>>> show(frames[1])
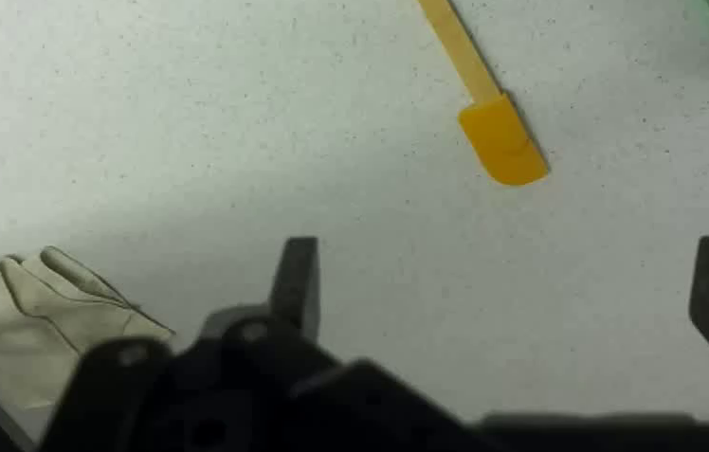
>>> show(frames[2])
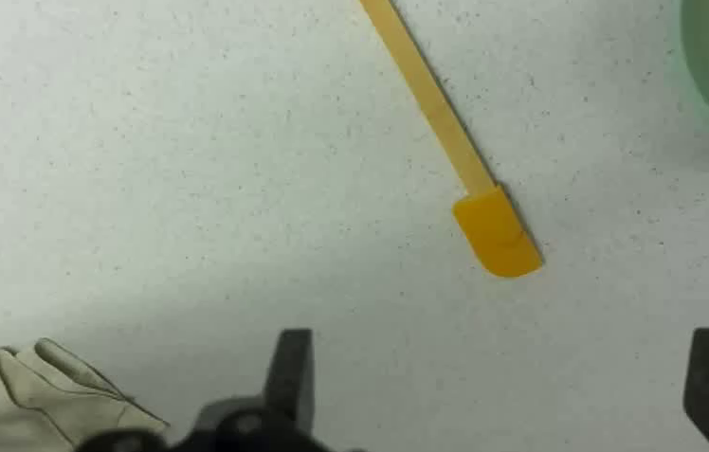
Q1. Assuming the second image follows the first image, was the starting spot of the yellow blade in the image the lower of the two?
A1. no

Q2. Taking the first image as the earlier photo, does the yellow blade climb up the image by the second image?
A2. no

